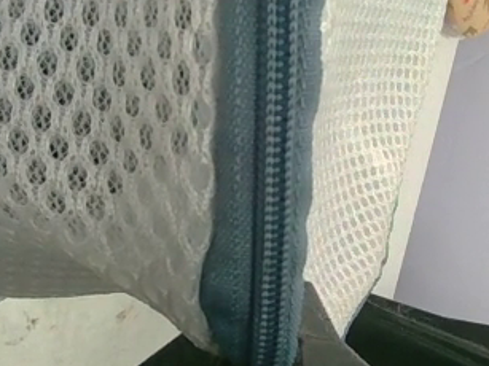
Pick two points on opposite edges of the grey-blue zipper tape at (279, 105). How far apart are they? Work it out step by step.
True size ≈ 1.2 cm
Endpoints: (218, 100), (313, 109)
Apparent size = sqrt((313 - 218)^2 + (109 - 100)^2) = 95 px
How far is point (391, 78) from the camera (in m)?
0.20
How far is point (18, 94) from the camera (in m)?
0.09
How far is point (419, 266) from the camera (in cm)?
75.1
